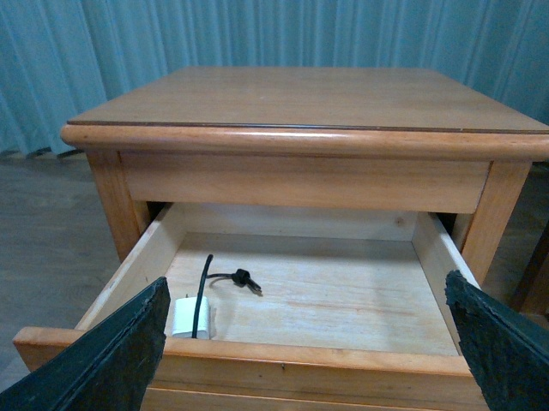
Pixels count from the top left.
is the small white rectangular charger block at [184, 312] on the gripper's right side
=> nope
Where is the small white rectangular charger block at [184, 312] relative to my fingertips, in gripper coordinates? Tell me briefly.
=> Go 10.3 centimetres left, 19.9 centimetres down and 17.6 centimetres forward.
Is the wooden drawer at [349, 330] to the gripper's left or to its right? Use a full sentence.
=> Relative to the end effector, the wooden drawer at [349, 330] falls on the right.
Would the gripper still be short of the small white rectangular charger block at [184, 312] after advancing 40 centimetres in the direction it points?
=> nope
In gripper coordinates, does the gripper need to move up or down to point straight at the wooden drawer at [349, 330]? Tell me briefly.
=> It's down.
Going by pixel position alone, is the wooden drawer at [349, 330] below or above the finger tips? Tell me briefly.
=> The wooden drawer at [349, 330] appears below the finger tips in the picture.
